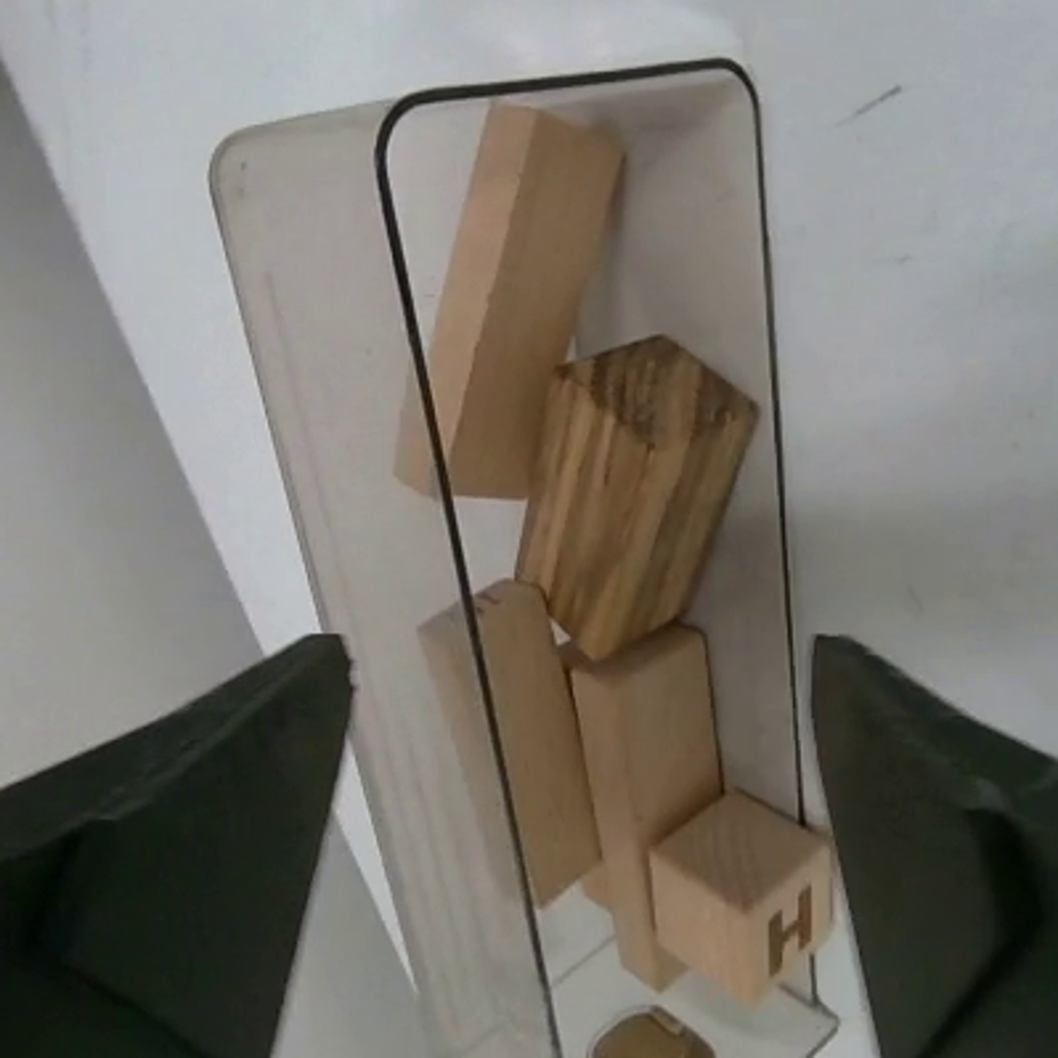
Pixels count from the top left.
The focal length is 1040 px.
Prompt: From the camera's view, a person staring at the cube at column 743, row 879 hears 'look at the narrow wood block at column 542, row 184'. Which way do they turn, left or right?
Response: Left

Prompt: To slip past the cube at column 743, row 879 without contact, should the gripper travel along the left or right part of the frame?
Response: Left

